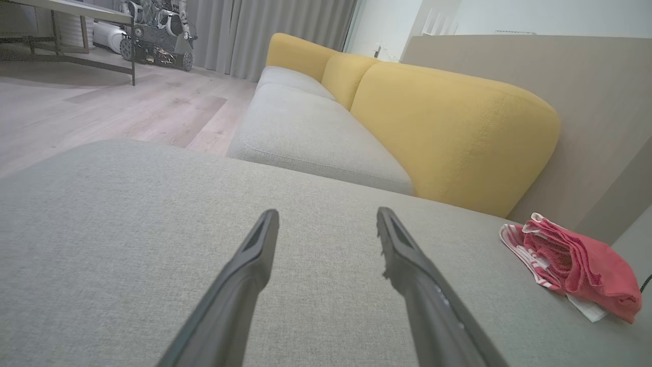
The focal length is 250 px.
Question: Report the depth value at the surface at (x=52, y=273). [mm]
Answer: 192 mm

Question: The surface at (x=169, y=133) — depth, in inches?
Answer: 51.2 in

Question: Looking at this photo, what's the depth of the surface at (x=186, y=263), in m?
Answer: 0.235 m

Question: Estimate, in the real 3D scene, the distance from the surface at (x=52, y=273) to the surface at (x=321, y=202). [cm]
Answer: 30.5 cm

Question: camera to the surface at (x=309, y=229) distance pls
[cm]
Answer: 32.8 cm

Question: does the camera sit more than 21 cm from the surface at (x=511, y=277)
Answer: yes

